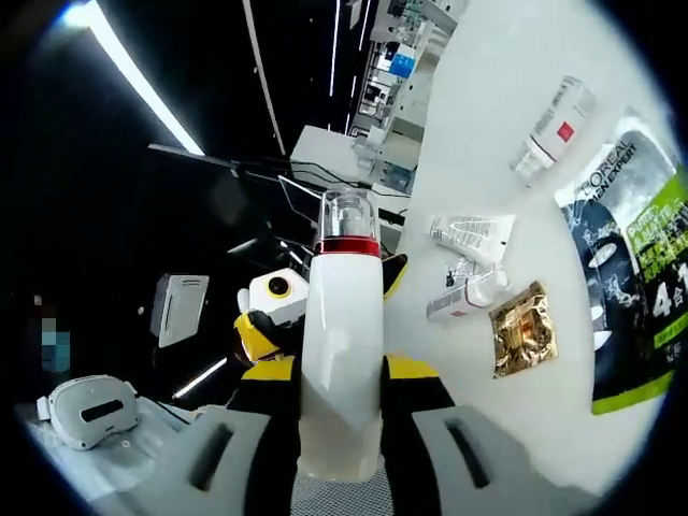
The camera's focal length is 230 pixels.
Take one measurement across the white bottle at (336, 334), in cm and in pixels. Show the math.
Real span ≈ 3.6 cm
Edge pixels: (304, 333), (383, 336)
Span in the image = √((383 - 304)² + (336 - 333)²) = 79 px
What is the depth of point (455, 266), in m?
0.27
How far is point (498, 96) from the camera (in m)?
0.21
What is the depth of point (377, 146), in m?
3.28
